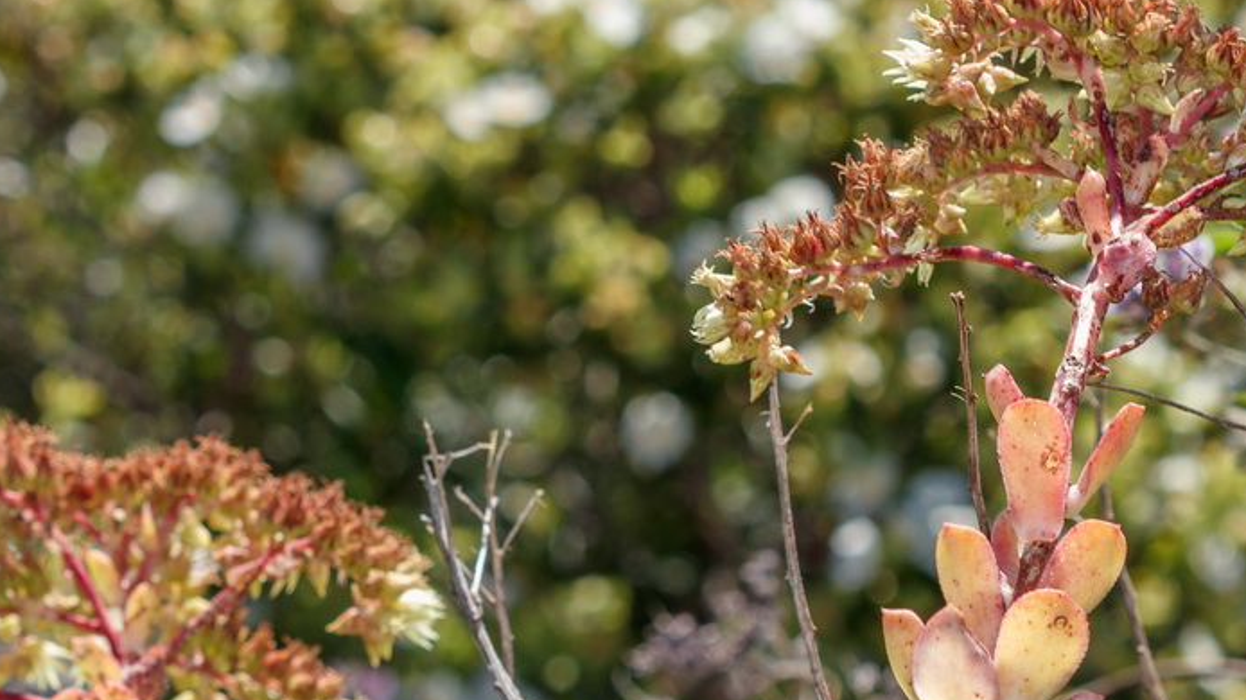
Operator: Could you work out the distance between the red-edged succulent leaf at pixel (956, 690) and the reddish flower stem at pixel (966, 257)?
Robot: Around 12.9 centimetres.
Operator: Quick one: the brown dried flower head at pixel (1070, 131) or point (33, 539), which is farther out from the camera?
Robot: Point (33, 539) is more distant.
Operator: Under 100 centimetres from the camera, the reddish flower stem at pixel (966, 257)?
Robot: yes
Operator: Answer this for the image: point (1006, 638) closer to the camera than point (205, 699)?
Robot: yes
Operator: How much distance separates the camera from the red-edged succulent leaf at pixel (956, 690)?
Robot: It's 70.6 centimetres away.
